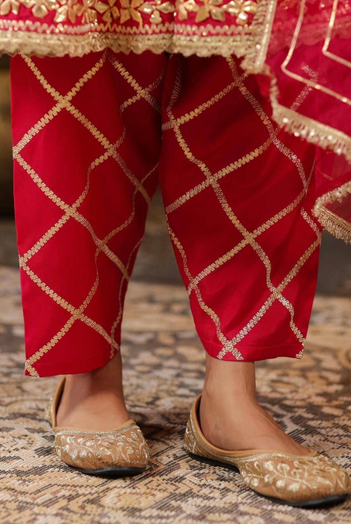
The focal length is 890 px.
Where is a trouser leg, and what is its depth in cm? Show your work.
Pixel: (82, 198)
Edge pixels: (66, 371), (94, 54)
Size in pixels = sqrt((94 - 66)^2 + (371 - 54)^2) = 318 px
Physical size: about 42.3 cm
Depth = focal length * physical size / size in pixels = 890 * 42.3 / 318 = 118.4 cm
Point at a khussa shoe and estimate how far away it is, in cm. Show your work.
Pixel: (99, 446)
Edge pixels: (48, 419), (145, 464)
Size in pixels = sqrt((145 - 48)^2 + (464 - 419)^2) = 107 px
Physical size: about 14.4 cm
Depth = focal length * physical size / size in pixels = 890 * 14.4 / 107 = 119.8 cm
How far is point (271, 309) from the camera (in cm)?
122.4
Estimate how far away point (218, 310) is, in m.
1.237
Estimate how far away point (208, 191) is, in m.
1.213
